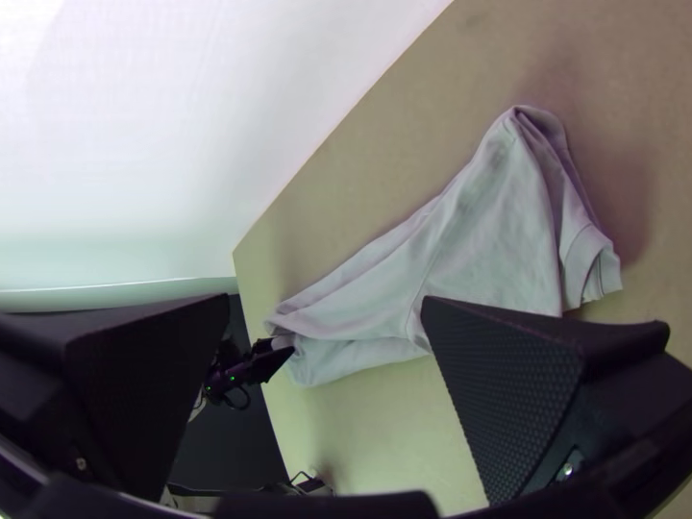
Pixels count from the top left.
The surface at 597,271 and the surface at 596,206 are 52 mm apart.
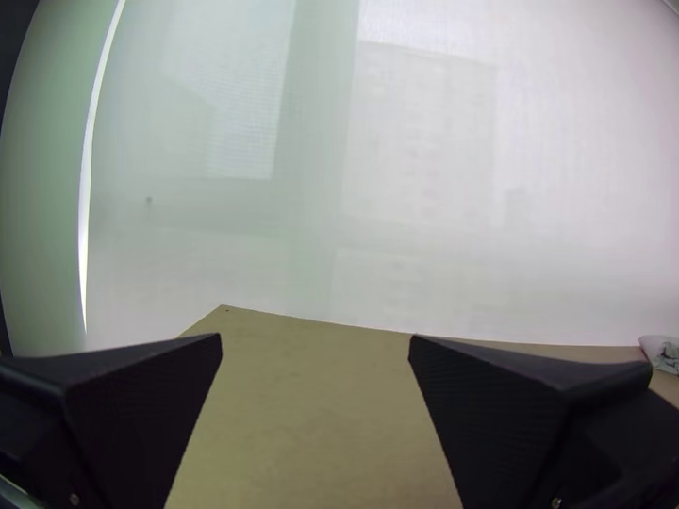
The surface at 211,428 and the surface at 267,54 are 614 mm apart.
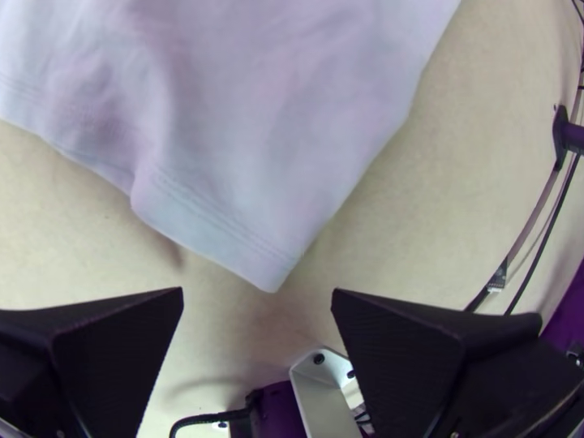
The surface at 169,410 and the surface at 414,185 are 217 mm apart.
